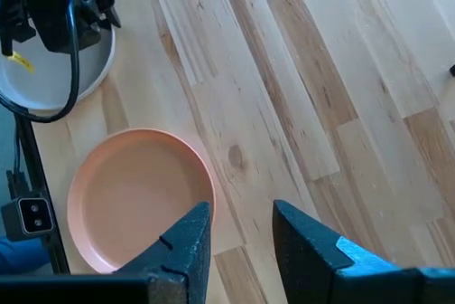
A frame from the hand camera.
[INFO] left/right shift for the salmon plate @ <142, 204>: Left by 10 centimeters.
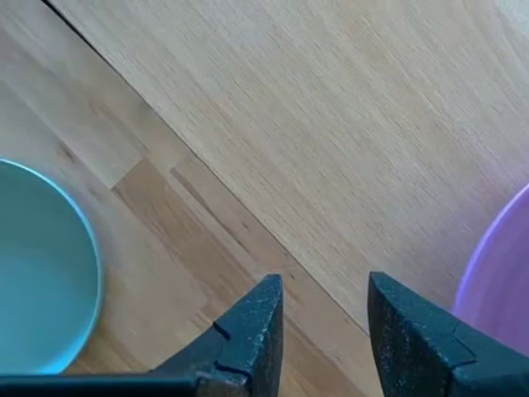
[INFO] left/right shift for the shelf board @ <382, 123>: Right by 3 centimeters.
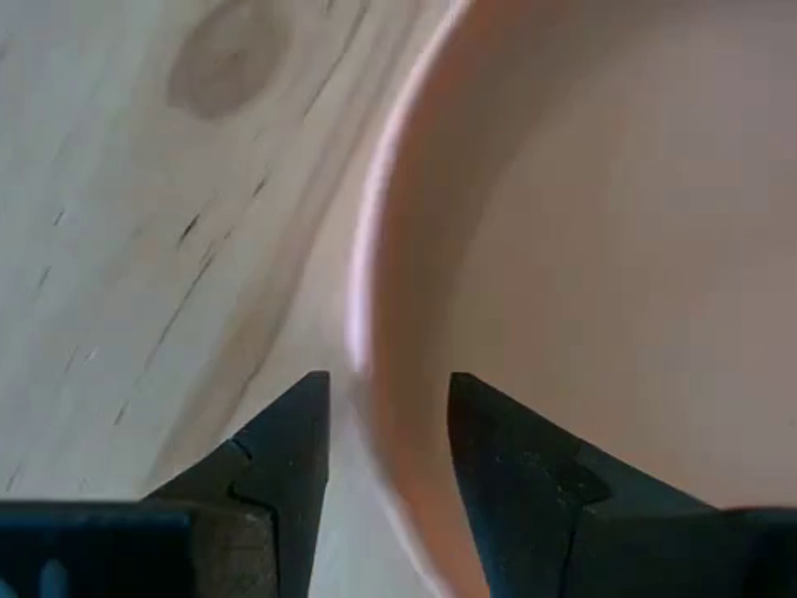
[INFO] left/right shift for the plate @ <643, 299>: Right by 6 centimeters.
